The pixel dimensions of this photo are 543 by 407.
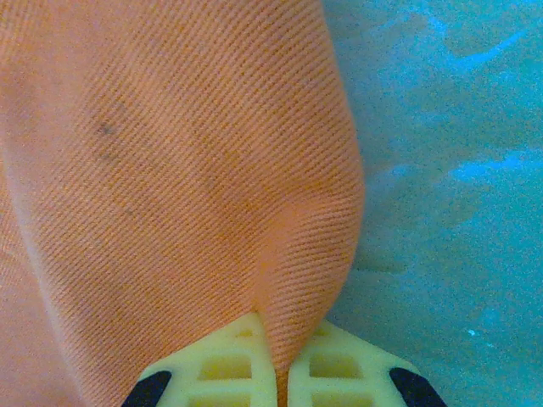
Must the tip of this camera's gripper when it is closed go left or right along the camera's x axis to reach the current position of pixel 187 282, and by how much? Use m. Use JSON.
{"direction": "left", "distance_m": 0.030}

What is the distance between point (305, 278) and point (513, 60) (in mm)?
62

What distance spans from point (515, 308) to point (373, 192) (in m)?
0.042

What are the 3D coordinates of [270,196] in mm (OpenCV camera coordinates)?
(-1, -2, 90)

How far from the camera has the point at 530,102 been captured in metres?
0.066

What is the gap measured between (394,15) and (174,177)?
7.2cm

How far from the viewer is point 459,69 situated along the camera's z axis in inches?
2.74

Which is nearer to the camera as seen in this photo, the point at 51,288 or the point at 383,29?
the point at 383,29

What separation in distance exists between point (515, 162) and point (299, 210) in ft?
0.158

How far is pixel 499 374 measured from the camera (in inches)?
3.26

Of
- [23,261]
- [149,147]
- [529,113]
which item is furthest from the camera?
[23,261]

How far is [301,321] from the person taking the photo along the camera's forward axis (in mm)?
75

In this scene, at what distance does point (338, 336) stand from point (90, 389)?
0.103 metres

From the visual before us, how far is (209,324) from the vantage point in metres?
0.108

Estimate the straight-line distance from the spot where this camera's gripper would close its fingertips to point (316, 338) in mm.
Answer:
20

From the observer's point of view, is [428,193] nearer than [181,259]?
Yes

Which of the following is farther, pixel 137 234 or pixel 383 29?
pixel 137 234

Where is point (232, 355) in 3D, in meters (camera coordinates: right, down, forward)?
(-0.009, 0.033, 0.071)

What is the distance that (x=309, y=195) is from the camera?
0.275 ft

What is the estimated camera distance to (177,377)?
0.201 ft

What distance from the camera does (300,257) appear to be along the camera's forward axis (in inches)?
3.11

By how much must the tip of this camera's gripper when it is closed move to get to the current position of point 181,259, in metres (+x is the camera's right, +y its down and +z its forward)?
(-0.031, -0.018, 0.013)

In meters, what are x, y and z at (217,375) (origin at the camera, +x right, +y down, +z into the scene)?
(-0.012, 0.038, 0.072)

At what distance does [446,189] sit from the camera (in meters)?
0.077

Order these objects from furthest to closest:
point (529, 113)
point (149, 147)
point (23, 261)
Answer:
point (23, 261) → point (149, 147) → point (529, 113)

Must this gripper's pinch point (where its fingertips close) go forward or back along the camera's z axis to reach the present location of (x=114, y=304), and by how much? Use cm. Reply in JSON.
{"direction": "forward", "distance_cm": 2.3}

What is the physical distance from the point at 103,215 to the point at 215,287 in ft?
0.146
